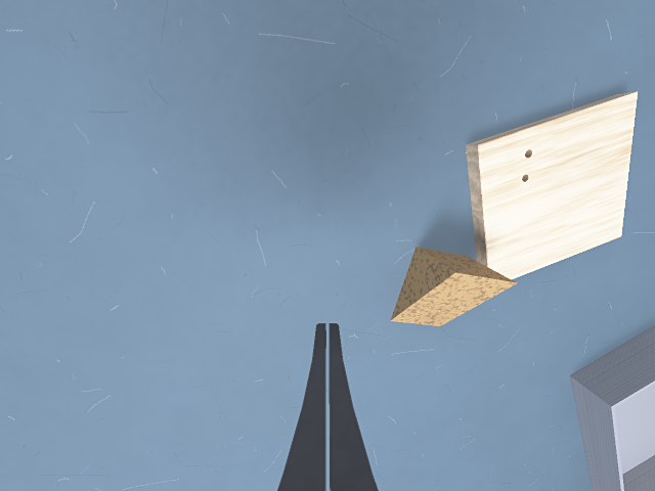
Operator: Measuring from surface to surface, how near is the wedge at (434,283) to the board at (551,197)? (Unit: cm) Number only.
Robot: 0.6
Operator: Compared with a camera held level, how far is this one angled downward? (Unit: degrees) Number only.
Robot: 67
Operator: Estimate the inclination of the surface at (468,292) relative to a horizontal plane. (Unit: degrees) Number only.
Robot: 36
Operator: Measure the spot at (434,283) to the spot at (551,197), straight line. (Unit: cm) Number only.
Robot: 9.7
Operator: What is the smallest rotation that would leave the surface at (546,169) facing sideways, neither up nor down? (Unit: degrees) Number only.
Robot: 90
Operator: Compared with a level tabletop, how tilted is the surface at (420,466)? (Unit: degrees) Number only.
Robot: 0
